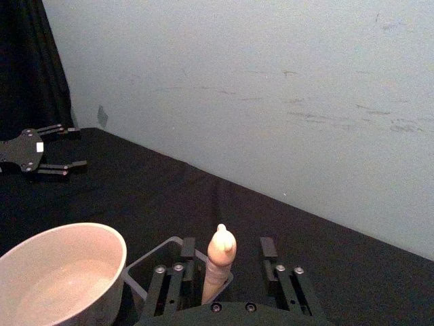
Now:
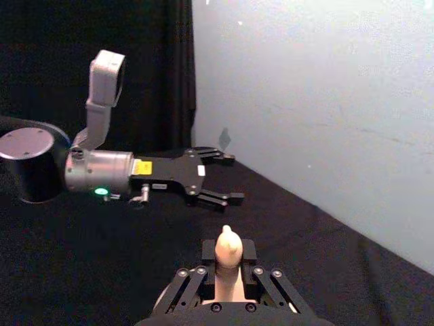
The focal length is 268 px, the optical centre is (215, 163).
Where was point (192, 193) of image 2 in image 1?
[28, 169]
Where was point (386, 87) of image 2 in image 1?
[209, 47]
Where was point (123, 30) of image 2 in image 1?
out of view
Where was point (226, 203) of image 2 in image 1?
[66, 172]
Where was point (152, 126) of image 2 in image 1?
[21, 115]
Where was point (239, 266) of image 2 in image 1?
on the gripper
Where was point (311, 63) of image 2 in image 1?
[153, 30]
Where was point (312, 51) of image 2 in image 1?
[151, 18]
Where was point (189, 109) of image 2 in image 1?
[61, 91]
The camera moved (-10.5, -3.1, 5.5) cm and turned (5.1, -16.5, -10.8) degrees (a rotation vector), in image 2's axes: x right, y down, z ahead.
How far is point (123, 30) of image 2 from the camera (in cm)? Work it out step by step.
In image 1: out of view, so can't triangulate
Estimated depth ≈ 83.4 cm
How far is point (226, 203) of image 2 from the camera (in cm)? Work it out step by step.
In image 1: (66, 172)
Lens distortion: small
Corrected for the turn = (66, 172) rotated by (-5.1, 16.5, 10.8) degrees = (153, 175)
Disparity in x = 153 - 226 = -73 px
Pixels from centre = 153 - 215 = -62 px
Depth = (focal length × move right - pixels from centre × move ahead) / disparity = (268 × (-10.5) - (-62) × 5.5) / (-73) = (-2814 - (-341)) / (-73) = -2473 / (-73) = 33.9 cm
